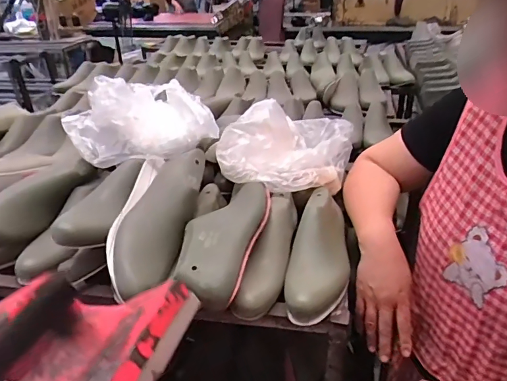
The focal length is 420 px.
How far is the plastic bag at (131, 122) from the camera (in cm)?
77.4
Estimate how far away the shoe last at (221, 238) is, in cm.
65.8
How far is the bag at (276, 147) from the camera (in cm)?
81.8
